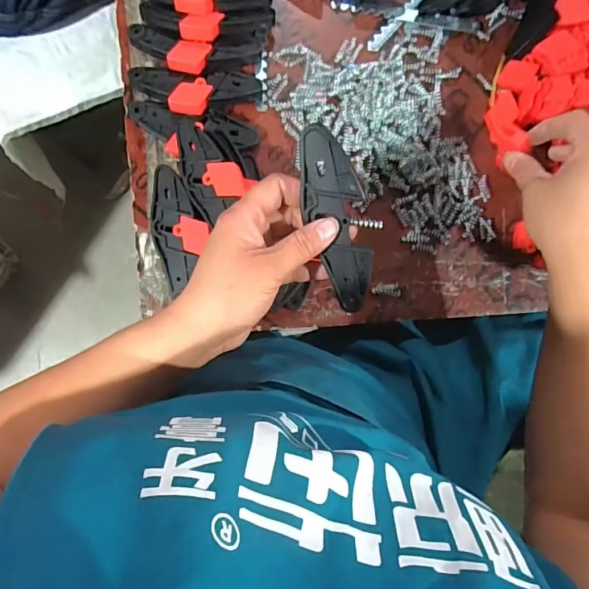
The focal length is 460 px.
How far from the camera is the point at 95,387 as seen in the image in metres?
0.28

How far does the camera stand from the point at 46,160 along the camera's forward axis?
1.09m

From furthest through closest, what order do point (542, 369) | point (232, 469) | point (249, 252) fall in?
point (542, 369) > point (249, 252) > point (232, 469)

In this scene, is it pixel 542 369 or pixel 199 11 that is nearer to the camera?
pixel 542 369

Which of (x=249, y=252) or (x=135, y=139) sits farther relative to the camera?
(x=135, y=139)

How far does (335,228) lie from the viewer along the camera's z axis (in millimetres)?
310

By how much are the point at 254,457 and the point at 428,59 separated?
0.46m

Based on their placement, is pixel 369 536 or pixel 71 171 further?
pixel 71 171

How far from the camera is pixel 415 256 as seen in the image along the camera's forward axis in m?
0.48

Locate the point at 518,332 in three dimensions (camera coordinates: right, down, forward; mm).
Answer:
(237, 42, 489)

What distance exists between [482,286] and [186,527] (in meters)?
0.42

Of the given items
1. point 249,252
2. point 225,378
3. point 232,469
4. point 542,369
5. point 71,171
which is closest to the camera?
point 232,469

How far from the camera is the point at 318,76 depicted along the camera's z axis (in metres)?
0.48

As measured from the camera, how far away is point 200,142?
425mm

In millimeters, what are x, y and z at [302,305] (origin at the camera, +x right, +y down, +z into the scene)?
(8, 13, 470)

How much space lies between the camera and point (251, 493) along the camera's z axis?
180 millimetres

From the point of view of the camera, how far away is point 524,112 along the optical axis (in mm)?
488

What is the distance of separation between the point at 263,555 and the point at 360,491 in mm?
65

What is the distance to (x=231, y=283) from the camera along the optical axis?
28.2 centimetres

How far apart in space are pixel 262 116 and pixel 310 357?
249 mm

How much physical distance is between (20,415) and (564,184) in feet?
1.38

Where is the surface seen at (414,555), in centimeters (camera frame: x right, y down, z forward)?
(5.3, 11.5, 19.1)

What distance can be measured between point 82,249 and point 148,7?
0.82 m
